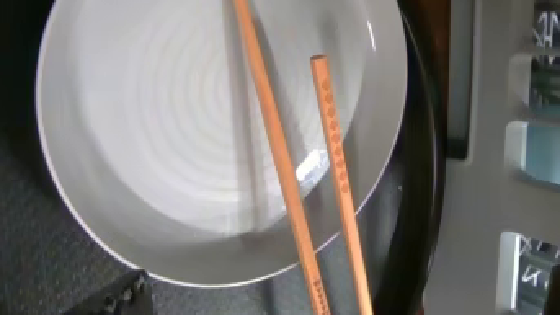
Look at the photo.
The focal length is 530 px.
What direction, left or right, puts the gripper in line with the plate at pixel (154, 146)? Going by the photo, left.
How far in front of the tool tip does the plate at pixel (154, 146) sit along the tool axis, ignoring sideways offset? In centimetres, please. Roughly 13.3 centimetres.
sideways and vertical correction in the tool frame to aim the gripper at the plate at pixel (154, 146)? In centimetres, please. Shift 8.8 centimetres left and 4.6 centimetres down.
